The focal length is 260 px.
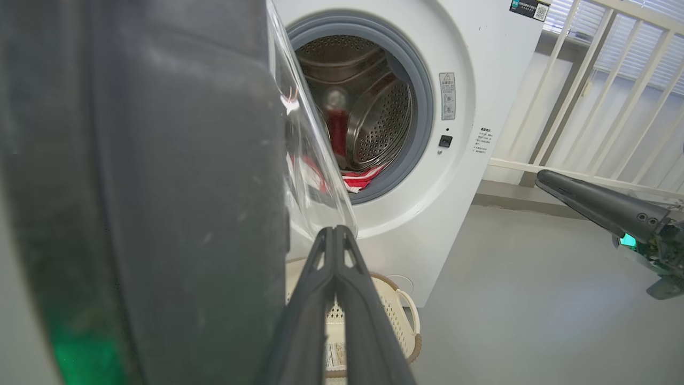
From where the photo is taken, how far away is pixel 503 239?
1.03m

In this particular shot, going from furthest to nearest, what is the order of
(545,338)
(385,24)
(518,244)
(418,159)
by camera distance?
(518,244), (545,338), (418,159), (385,24)

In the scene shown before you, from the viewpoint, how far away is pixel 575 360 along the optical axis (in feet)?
1.89

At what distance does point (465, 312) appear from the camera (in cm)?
66.5

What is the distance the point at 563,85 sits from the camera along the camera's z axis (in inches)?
38.78

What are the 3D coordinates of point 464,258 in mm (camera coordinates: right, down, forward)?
(425, 242, 874)

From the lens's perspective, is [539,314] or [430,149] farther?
[539,314]

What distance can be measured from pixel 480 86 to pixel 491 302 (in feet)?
1.98

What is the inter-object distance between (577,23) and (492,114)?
34.78 inches

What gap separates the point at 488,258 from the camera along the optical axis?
89.7 cm

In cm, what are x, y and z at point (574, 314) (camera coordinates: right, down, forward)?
(67.1, 36.6, 70.9)

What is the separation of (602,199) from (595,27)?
116.2cm

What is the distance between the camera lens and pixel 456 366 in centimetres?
53.4

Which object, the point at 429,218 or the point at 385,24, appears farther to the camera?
the point at 429,218

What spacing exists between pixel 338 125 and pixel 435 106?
0.35 m

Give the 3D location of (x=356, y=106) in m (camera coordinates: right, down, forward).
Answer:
(0.047, -0.209, 0.688)

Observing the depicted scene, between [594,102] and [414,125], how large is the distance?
1.06 metres

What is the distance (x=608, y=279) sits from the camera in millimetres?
882

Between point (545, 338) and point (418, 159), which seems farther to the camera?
point (545, 338)

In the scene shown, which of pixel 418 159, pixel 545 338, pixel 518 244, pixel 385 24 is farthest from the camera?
pixel 518 244

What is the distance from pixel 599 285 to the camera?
0.84 m

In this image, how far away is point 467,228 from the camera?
1058 millimetres

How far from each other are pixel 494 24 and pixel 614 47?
0.98m
